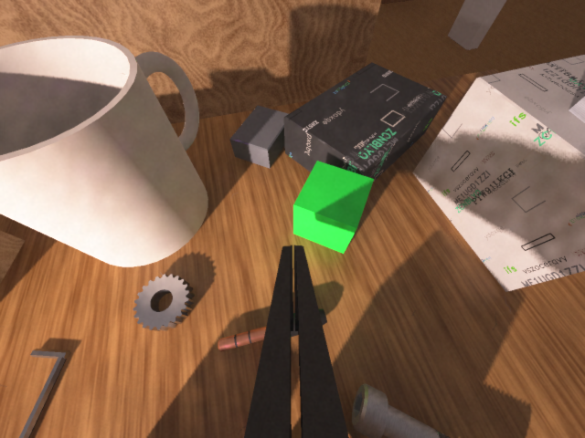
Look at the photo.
> What depth would a depth sensor at the camera report for the box at (361, 122)?
A: 9 cm
B: 50 cm
C: 29 cm
D: 17 cm
D: 17 cm
> What depth would a depth sensor at the camera report for the hex key at (47, 387)?
A: 24 cm
B: 12 cm
C: 17 cm
B: 12 cm
> What depth would a depth sensor at the camera report for the gear at (154, 298)?
A: 7 cm
B: 13 cm
B: 13 cm
> What depth would a depth sensor at the camera report for the mug at (103, 162)?
A: 13 cm
B: 9 cm
C: 6 cm
D: 19 cm
B: 9 cm
> What depth would a depth sensor at the camera report for the block at (331, 205)?
A: 6 cm
B: 13 cm
B: 13 cm
> What depth would a depth sensor at the camera report for the surface at (175, 107)?
A: 105 cm
B: 51 cm
B: 51 cm
> is the surface at (165, 72) further away than 20 cm from cam
A: Yes
B: No
B: No
> How far is the hex key at (47, 387) from the mug at (103, 162)?
A: 7 cm
B: 12 cm
C: 21 cm
B: 12 cm
